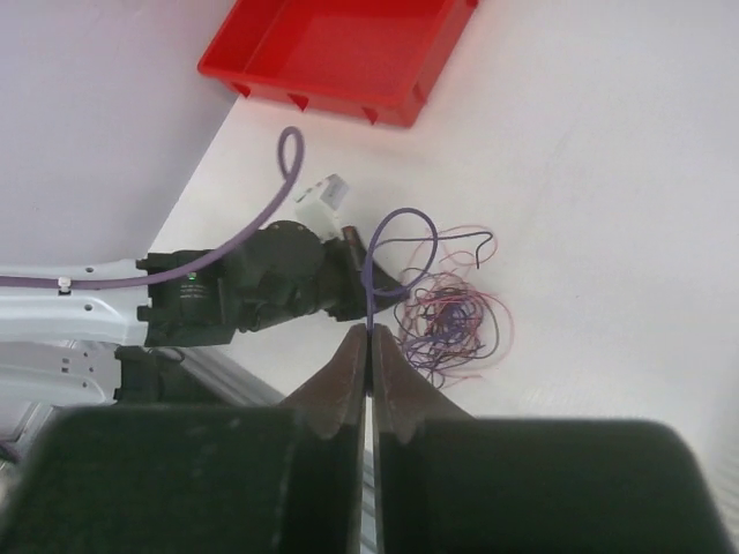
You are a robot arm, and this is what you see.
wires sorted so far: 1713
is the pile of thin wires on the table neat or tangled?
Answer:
the wires are in a messy tangle.
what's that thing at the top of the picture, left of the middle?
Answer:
it's a red plastic tray.
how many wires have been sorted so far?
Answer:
1713 wires
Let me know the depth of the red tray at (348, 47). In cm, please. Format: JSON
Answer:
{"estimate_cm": 78.7}
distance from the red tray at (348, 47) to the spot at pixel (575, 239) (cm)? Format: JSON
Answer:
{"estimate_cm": 52.0}
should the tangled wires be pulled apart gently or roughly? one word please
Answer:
gently
